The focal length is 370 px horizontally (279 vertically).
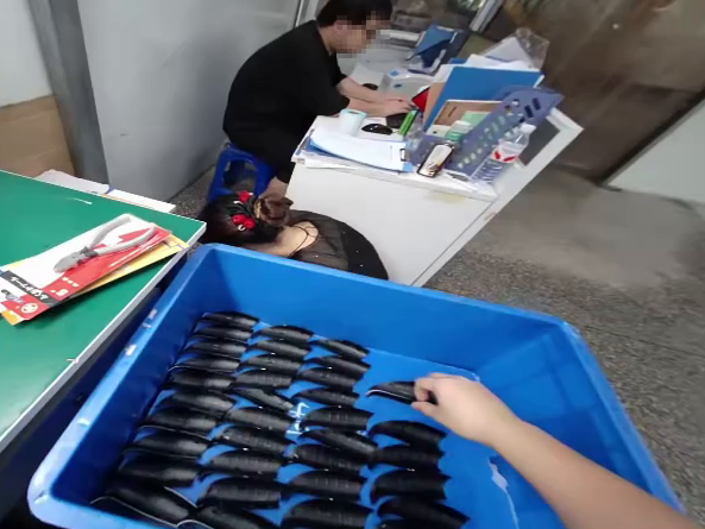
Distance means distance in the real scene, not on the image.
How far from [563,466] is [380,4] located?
1736 mm

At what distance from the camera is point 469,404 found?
0.518 m

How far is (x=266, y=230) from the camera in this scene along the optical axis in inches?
29.83

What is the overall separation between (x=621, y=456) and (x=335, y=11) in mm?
1715

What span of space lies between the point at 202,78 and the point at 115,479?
82.85 inches

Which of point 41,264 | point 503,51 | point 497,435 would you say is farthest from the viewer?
point 503,51

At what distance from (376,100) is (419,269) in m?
1.050

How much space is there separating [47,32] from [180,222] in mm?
801

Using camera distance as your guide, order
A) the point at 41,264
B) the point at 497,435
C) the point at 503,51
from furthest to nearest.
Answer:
the point at 503,51 > the point at 497,435 > the point at 41,264

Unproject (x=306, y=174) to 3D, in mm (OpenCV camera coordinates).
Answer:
(-146, -367, 1122)

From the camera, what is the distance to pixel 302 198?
1175 mm

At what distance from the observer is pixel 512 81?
113.9 centimetres

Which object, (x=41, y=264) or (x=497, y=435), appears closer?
(x=41, y=264)

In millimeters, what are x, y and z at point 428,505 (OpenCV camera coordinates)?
(81, 398, 545)

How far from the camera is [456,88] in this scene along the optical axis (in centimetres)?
110.5

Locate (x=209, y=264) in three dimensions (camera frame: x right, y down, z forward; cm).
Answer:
(-22.2, 0.0, 54.6)

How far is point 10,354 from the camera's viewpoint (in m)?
0.269

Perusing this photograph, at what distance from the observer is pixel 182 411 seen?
1.657 feet

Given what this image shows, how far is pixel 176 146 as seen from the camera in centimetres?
172.2

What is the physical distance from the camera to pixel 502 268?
242.7 cm

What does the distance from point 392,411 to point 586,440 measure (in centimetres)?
21.9

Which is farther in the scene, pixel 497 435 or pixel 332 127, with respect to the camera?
pixel 332 127
